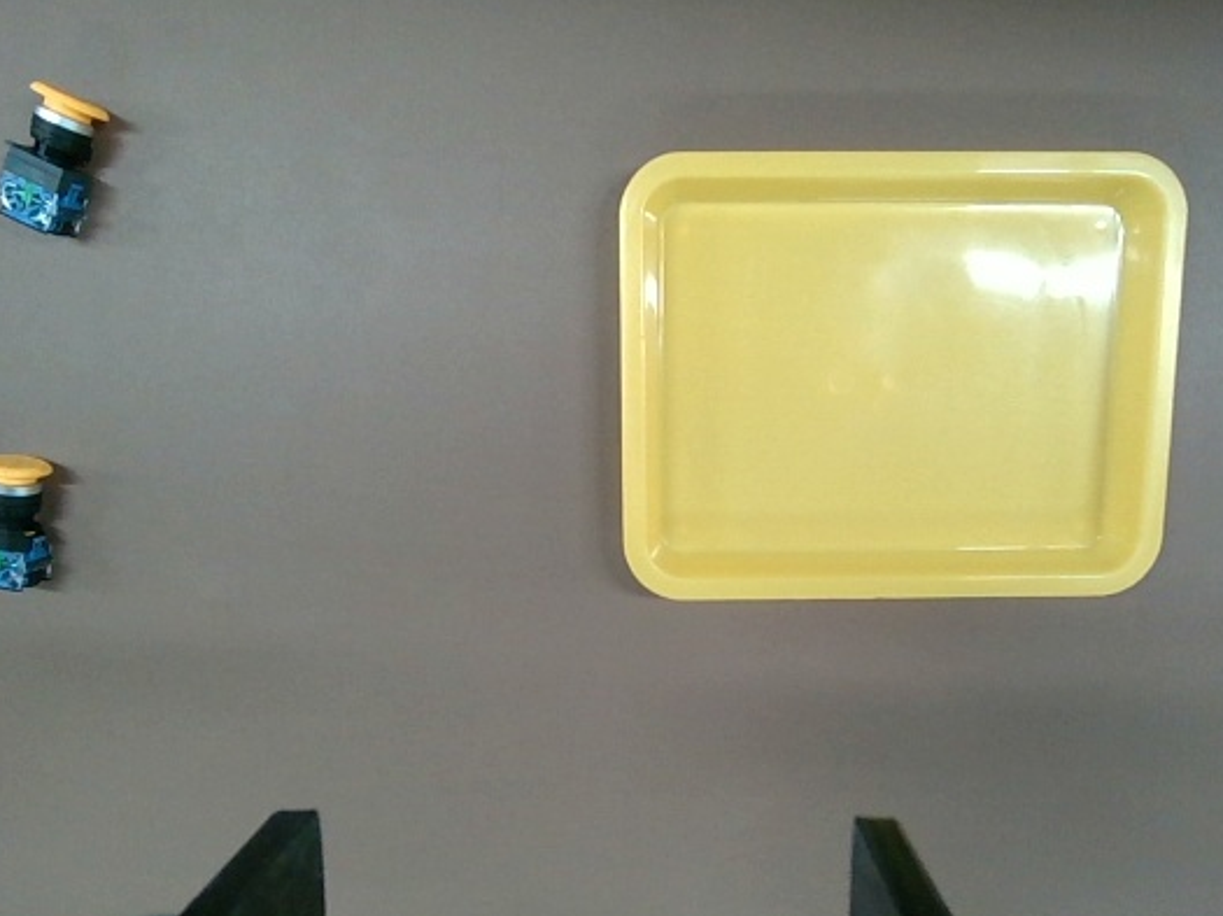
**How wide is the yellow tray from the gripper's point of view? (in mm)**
333

